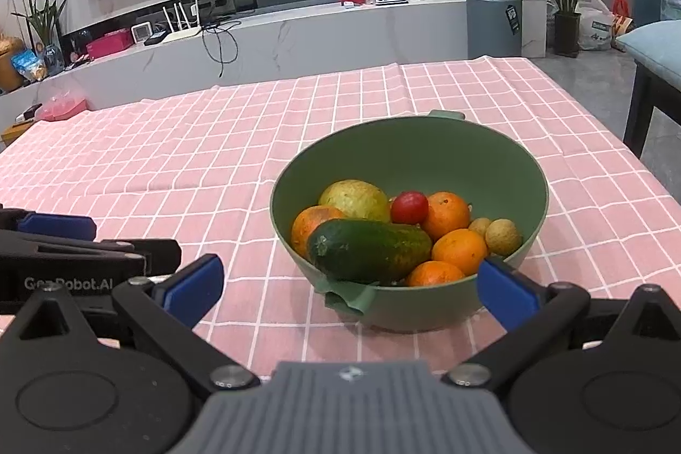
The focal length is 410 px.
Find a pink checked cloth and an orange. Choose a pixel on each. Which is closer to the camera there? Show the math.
Pink checked cloth: pixel (188, 168), depth ~ 49.1 cm
Orange: pixel (449, 212), depth ~ 28.6 cm
Compare the depths: 28.6 < 49.1
Answer: orange
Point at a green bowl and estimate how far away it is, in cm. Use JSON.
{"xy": [431, 153], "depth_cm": 35.5}
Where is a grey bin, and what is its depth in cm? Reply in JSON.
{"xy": [494, 5], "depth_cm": 140.5}
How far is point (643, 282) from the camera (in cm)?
24.9
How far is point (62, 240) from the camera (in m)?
0.121
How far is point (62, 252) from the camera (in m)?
0.115
